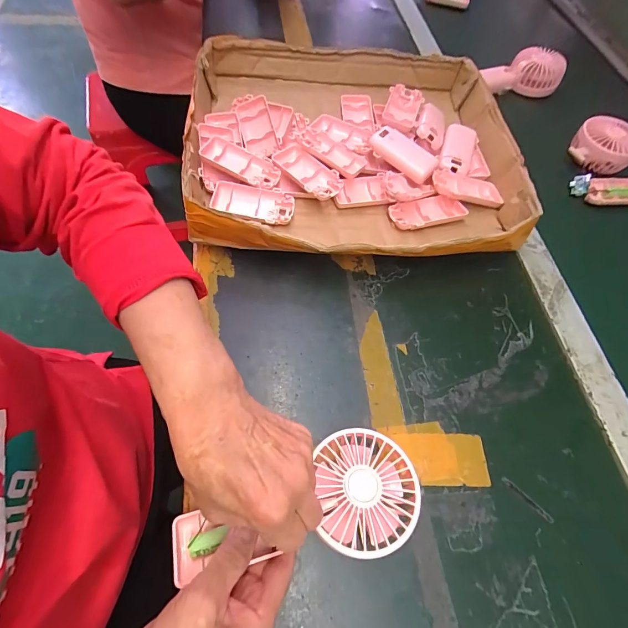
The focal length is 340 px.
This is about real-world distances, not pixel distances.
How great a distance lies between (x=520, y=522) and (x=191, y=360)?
12.27 inches

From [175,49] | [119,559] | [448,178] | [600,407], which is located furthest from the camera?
[175,49]

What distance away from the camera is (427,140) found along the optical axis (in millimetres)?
471

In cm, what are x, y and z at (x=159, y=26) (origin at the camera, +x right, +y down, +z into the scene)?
(-27.8, -51.7, 61.8)

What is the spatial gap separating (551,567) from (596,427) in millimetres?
140

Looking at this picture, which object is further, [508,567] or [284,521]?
[508,567]

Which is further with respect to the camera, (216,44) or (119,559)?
(216,44)

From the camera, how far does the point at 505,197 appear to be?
43.2 cm

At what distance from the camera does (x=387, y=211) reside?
43.6 centimetres

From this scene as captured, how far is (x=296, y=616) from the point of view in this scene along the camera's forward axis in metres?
0.26

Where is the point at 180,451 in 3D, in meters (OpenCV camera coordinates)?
(-0.079, 0.082, 0.204)

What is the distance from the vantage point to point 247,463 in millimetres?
201

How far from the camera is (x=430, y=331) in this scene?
380 millimetres

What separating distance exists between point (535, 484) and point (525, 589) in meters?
0.08

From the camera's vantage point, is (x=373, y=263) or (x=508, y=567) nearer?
(x=508, y=567)

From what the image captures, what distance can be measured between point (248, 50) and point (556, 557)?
0.69 metres

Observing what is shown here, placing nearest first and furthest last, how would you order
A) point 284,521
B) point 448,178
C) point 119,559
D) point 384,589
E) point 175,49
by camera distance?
point 284,521
point 384,589
point 119,559
point 448,178
point 175,49

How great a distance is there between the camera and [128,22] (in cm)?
58.5

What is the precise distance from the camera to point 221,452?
20.2 cm

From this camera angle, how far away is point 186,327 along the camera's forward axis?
9.00 inches

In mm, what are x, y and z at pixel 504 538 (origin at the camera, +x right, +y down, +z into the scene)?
(163, 192, 294)

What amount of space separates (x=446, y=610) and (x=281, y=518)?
185mm
